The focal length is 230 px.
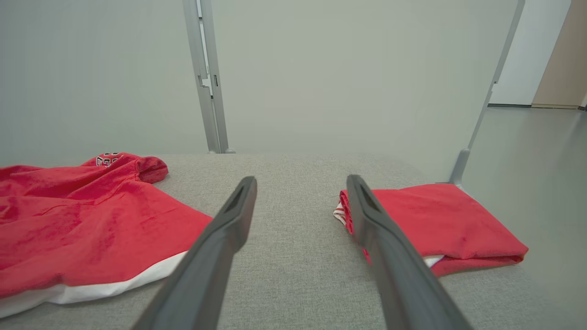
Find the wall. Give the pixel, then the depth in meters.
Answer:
(344, 68), 0.755 meters

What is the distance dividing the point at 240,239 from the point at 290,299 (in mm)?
172

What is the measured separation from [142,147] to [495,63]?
51.13 inches

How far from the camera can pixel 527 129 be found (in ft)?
6.212

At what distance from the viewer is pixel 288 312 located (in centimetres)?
21.1

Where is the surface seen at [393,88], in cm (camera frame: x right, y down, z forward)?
(35.7, -26.5, 79.0)

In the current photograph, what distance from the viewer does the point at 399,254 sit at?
0.219 ft

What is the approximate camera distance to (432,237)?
0.251 meters

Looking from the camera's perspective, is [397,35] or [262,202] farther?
[397,35]

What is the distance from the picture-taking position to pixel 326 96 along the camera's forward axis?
0.794m

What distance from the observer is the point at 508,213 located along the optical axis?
0.969m

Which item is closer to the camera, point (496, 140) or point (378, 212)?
point (378, 212)

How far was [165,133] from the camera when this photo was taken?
2.664 feet

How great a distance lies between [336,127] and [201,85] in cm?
49.2

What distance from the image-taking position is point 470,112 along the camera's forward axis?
0.840 m

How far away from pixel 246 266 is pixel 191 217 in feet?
0.314

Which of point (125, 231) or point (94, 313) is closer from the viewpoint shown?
point (94, 313)

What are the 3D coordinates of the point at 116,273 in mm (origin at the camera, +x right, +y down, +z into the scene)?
(-173, 109, 219)
